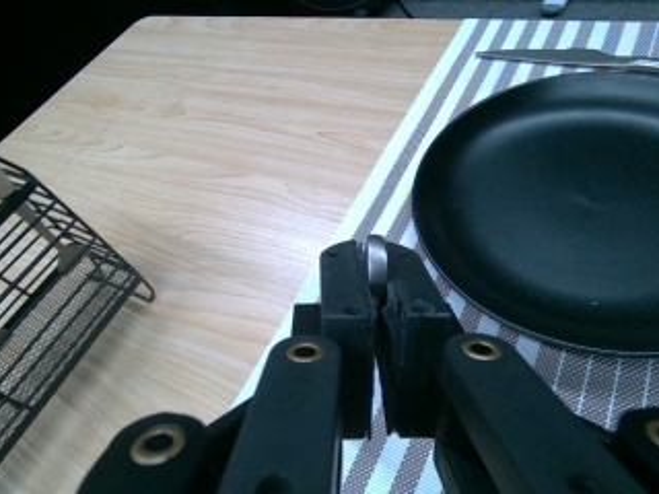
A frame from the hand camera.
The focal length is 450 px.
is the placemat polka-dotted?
No, it's striped.
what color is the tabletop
The tabletop is a light wood color.
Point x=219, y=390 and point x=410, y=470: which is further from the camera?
point x=219, y=390
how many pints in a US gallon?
8 pints
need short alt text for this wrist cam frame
A robot gripper over a table with a plate on a placemat and a wire rack off to the left.
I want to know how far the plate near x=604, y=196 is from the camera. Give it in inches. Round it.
11 inches
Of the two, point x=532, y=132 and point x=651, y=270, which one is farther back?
point x=532, y=132
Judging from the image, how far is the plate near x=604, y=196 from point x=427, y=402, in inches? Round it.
10 inches
